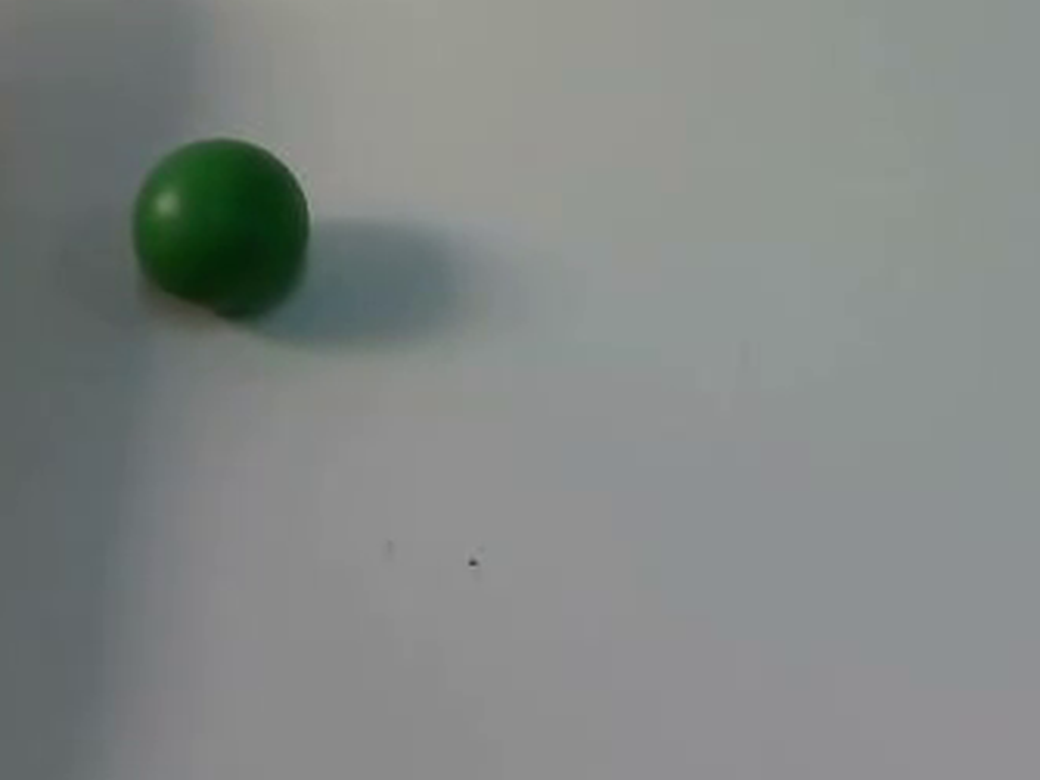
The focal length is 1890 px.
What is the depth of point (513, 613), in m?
0.431
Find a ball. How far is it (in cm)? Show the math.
Location: (221, 228)
Edges: (131, 231), (308, 231)
Apparent size = 308 - 131 = 177 px
Actual size: about 4.2 cm
Depth = focal length * actual size / apparent size = 1890 * 4.2 / 177 = 44.8 cm
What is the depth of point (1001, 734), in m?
0.410
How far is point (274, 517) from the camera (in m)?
0.449
